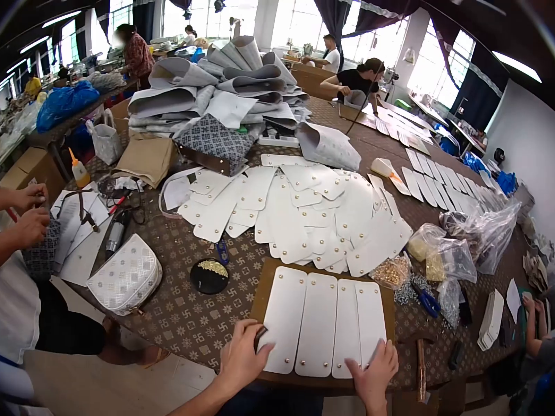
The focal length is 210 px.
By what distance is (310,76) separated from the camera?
1.916m

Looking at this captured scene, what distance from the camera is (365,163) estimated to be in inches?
39.51

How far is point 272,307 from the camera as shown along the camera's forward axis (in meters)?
0.469

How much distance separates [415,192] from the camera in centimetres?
90.9

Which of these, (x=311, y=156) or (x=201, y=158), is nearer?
(x=201, y=158)

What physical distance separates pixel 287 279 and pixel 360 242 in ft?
0.732

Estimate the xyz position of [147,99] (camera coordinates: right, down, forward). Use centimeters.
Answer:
(-57.4, -49.0, 73.1)

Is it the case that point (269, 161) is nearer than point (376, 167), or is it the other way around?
point (269, 161)

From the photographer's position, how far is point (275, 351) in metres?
0.391

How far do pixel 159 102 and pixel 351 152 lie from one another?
0.876 meters

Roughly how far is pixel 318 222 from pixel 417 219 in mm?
545

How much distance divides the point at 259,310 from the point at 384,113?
254.9cm

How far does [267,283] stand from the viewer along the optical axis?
507mm

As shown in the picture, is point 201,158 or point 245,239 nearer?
point 245,239

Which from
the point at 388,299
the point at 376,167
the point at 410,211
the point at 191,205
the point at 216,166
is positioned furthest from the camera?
the point at 376,167

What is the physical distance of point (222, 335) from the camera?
0.410 meters

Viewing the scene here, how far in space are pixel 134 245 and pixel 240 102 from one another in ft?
2.204

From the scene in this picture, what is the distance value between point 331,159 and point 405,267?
1.668ft

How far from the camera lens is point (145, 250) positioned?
43.4cm

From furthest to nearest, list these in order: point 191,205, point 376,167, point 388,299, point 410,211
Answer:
point 376,167 > point 410,211 > point 191,205 > point 388,299

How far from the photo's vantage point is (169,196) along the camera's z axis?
64.6 cm

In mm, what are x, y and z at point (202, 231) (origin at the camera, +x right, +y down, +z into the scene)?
(-213, 67, 581)

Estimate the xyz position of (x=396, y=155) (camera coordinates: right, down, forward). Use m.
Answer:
(0.733, -0.328, 1.137)
